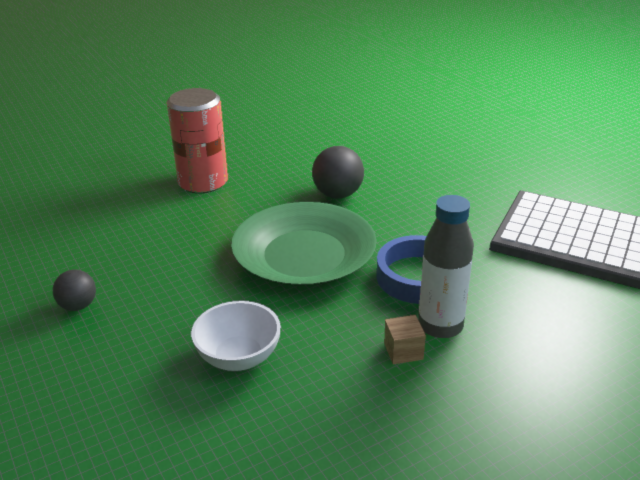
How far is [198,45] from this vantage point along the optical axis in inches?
56.21

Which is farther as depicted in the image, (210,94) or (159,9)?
(159,9)

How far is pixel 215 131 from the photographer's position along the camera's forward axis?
921 millimetres

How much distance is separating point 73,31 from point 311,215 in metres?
0.888

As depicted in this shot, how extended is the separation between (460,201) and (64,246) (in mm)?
473

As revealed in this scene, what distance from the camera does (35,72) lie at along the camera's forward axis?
4.339ft

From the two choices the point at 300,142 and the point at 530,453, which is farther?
the point at 300,142

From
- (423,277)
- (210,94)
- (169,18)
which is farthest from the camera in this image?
(169,18)

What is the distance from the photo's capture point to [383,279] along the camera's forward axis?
2.557ft

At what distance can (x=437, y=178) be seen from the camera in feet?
3.229

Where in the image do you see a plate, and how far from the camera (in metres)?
[304, 242], 0.856 metres

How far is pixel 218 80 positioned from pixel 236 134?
0.219m

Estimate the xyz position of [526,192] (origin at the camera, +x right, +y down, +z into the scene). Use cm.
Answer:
(25.8, -5.9, 91.8)

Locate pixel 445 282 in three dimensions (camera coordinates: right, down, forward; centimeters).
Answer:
(11.7, 4.0, 68.4)

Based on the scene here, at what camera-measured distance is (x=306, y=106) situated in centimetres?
118.3

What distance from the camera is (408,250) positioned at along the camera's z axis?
0.830 m

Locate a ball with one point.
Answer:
(74,290)

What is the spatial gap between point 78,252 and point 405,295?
38.2 cm

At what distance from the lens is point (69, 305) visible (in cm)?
74.3
